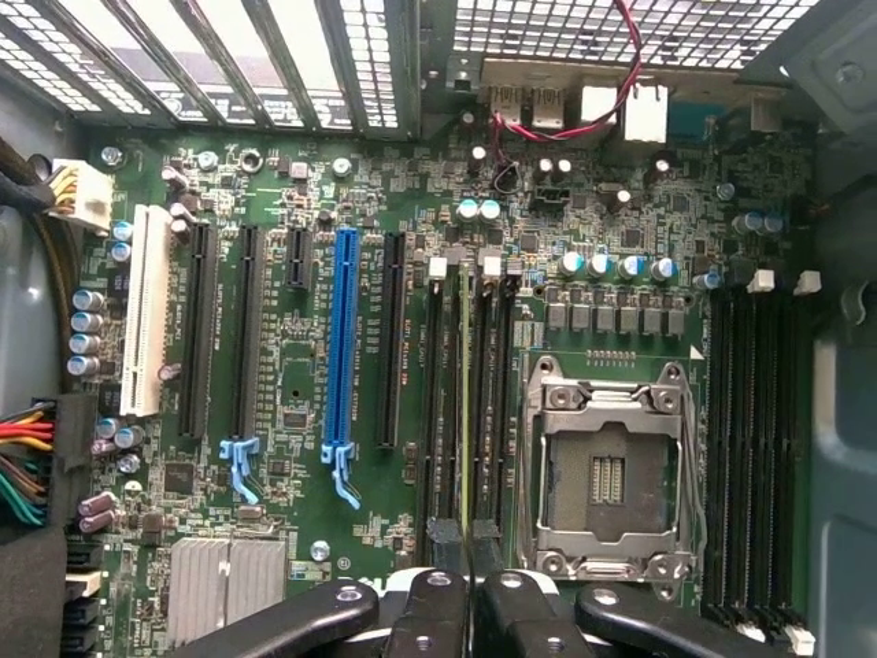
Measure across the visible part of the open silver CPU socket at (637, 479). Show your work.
Real span ≈ 6.9 cm
Opposite edges: (538, 474), (692, 482)
Span in pixels = √((692 - 538)² + (482 - 474)²) = 154 px
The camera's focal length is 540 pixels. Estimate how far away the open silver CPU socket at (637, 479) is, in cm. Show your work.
Distance = focal length × real span / span in pixels = 540 × 6.9 / 154 = 24.2 cm
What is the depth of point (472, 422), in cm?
23.3
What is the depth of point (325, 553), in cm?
22.9
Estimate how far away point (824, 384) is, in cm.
23.7
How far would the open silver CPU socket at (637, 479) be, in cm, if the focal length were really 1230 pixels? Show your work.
Distance = focal length × real span / span in pixels = 1230 × 6.9 / 154 = 55.1 cm
